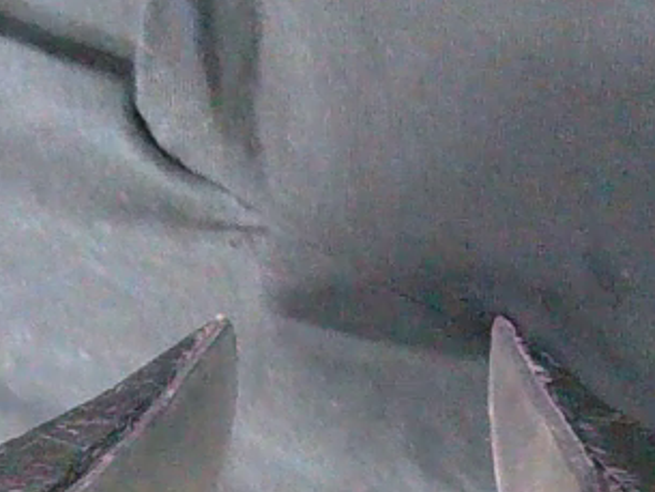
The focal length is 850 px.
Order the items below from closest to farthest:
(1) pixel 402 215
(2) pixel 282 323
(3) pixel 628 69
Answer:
(3) pixel 628 69 → (1) pixel 402 215 → (2) pixel 282 323

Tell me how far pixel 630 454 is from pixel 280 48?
84 mm

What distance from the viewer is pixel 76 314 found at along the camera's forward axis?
188 millimetres

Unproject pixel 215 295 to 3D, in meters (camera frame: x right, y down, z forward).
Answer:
(-0.022, 0.010, 0.168)

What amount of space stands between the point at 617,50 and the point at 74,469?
0.088 m

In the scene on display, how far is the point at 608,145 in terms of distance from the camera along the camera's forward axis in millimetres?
124

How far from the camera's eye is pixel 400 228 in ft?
0.472

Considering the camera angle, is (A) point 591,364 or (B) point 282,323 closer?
(A) point 591,364

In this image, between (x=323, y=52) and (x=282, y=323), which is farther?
(x=282, y=323)

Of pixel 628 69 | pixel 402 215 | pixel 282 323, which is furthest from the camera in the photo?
pixel 282 323

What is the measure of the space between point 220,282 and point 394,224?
0.132ft

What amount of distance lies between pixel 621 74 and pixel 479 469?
0.083 m

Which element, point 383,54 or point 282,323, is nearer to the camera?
point 383,54

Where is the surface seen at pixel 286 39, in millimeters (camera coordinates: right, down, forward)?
(-6, -33, 136)

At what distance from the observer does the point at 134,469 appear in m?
0.094

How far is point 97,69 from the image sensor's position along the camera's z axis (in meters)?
0.151

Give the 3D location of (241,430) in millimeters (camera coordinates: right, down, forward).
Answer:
(-18, 39, 182)

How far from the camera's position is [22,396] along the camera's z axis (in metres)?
0.209

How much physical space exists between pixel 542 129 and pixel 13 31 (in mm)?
96

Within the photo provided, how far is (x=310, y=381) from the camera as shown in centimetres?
16.9

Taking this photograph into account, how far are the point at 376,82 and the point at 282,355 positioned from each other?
6.1 cm

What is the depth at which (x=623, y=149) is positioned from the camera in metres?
0.123

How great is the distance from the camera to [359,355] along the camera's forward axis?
16.2 centimetres
